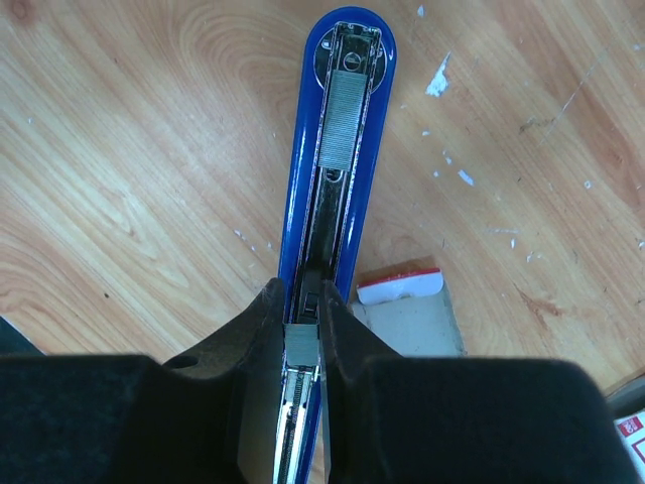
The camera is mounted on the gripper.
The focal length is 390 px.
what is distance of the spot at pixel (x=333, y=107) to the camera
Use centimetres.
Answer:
About 14.2cm
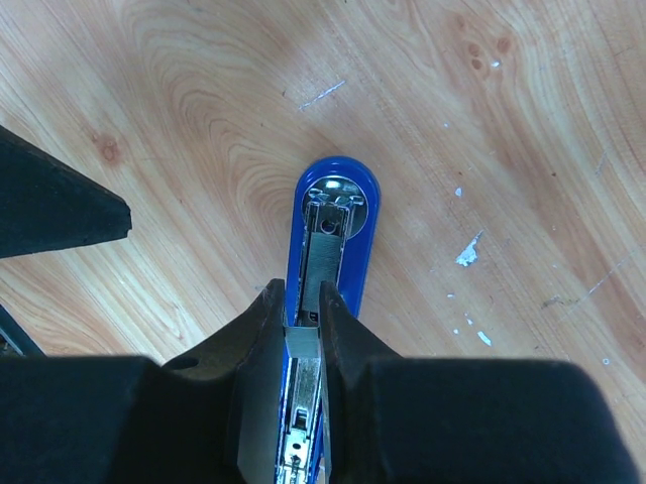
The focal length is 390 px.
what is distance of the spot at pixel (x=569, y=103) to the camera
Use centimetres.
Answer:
About 15.2cm
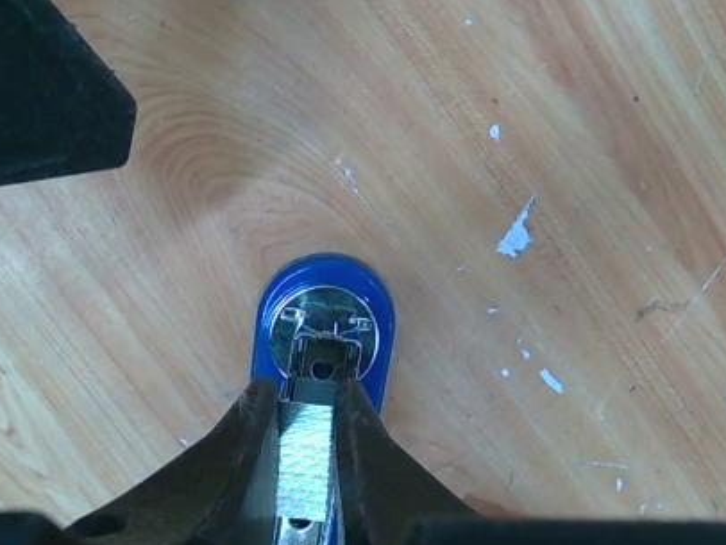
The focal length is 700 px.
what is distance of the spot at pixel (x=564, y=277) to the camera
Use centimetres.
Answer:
About 19.2cm
